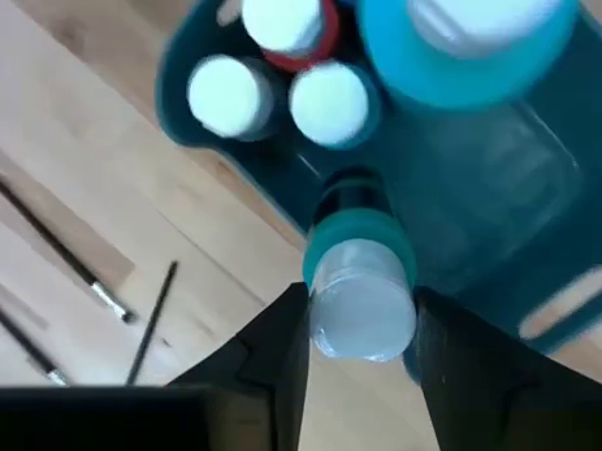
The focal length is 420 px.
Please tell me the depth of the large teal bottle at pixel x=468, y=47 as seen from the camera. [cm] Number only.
8.8

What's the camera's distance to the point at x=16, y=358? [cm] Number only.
34.1

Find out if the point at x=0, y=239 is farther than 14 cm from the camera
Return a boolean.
True

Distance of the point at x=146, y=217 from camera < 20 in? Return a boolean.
True

